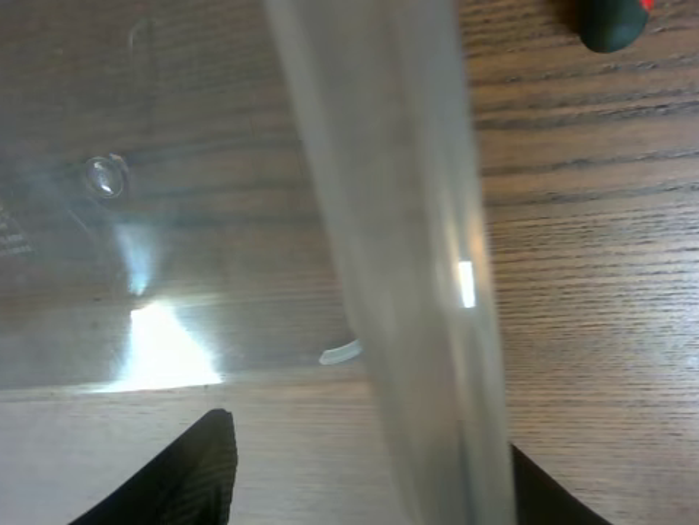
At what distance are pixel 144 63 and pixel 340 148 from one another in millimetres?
57

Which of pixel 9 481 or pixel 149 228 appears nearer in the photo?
pixel 149 228

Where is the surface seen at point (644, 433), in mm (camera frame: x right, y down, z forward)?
(94, 55, 152)

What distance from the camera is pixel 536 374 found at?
149 mm

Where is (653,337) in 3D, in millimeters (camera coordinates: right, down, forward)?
(86, 21, 136)

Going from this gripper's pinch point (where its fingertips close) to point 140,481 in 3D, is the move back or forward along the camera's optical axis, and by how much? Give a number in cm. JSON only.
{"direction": "back", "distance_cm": 3.1}

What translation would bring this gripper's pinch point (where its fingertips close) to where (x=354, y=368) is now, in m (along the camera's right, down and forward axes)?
(0.004, 0.001, 0.065)

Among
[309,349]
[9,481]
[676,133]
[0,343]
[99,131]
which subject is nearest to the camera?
[676,133]

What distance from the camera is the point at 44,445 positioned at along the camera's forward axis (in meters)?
0.215

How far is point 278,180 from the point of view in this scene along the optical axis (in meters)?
0.134

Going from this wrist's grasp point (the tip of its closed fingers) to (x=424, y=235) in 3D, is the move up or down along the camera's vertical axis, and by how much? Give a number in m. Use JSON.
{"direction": "up", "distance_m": 0.042}

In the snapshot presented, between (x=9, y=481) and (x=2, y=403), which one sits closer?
(x=2, y=403)

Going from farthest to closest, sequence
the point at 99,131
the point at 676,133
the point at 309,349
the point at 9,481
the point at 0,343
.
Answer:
the point at 9,481 → the point at 0,343 → the point at 309,349 → the point at 99,131 → the point at 676,133

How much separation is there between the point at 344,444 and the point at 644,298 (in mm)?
112

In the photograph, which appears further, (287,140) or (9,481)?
(9,481)

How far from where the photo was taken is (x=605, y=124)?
0.369 ft

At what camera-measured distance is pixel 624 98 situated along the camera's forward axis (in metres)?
0.109

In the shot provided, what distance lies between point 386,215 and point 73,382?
0.150 metres

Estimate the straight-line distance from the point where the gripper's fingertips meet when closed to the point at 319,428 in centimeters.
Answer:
8.6

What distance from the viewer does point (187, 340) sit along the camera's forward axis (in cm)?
16.8

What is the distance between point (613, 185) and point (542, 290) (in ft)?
0.110

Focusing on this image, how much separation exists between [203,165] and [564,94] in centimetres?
9.6

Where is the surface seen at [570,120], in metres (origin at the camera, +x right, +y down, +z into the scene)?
(0.053, -0.034, 0.113)

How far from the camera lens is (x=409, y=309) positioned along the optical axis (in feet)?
0.477

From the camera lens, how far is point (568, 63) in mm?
108

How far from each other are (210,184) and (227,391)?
8.1 cm

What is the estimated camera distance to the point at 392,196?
0.130 m
